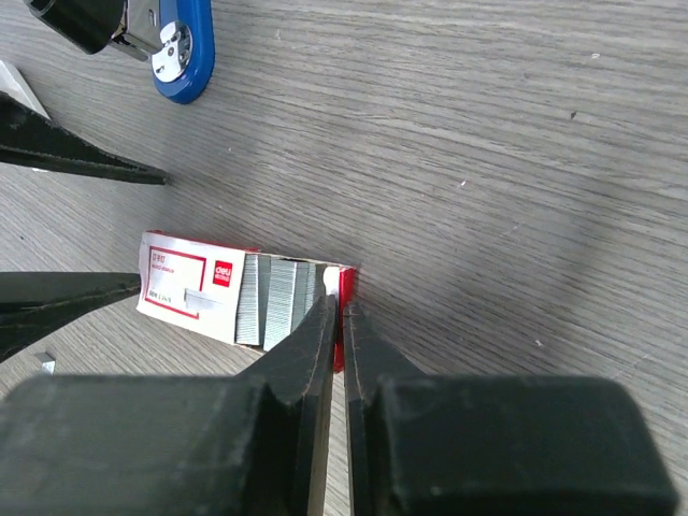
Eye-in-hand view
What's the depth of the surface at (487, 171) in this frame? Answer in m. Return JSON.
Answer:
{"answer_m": 0.130}
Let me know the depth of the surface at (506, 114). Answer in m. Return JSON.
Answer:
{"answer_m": 0.128}
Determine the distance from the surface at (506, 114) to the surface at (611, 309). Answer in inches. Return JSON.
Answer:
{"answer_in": 2.5}
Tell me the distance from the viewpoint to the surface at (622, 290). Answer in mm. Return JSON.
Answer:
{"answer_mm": 111}
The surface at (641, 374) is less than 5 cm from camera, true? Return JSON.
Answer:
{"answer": false}
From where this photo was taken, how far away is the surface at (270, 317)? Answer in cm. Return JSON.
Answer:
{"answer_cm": 16.0}
